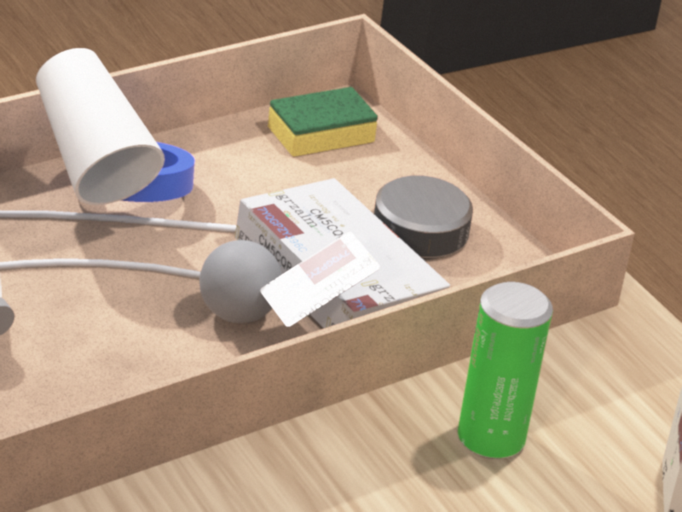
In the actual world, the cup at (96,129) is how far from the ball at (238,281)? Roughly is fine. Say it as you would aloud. Seventeen centimetres.
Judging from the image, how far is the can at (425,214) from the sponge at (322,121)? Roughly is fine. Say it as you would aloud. Seventeen centimetres.
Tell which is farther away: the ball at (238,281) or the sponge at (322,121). The sponge.
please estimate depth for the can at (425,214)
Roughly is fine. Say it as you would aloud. One hundred seventy-two centimetres.
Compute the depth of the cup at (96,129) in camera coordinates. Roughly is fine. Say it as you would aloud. One hundred sixty-three centimetres.
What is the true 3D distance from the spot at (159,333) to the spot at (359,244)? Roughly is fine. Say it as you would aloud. Eighteen centimetres.
